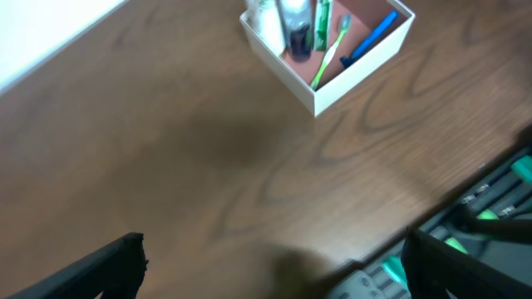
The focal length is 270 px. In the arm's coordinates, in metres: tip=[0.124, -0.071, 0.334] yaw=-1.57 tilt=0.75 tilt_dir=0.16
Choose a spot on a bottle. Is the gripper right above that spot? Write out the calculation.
Bottle: at (303, 40)
Where the gripper would land: (301, 231)
Offset right in the picture: about 0.015 m
Offset up in the picture: about 0.299 m
Picture right, in the arm's axes = (cos(yaw), sin(yaw)) = (cos(-1.57), sin(-1.57)) = (0.001, -1.000)
Picture up, in the arm's axes = (-sin(yaw), cos(yaw)) = (1.000, 0.001)
Move = offset right * picture right + offset up * picture up = 0.015 * (0.001, -1.000) + 0.299 * (1.000, 0.001) = (0.299, -0.015) m
New position = tip + move = (0.124, -0.071) + (0.299, -0.015) = (0.423, -0.086) m
Distance to move = sqrt(0.299^2 + (-0.015)^2) = 0.299 m
Lined up (within 0.02 m)? 0.299 >= 0.02, so no
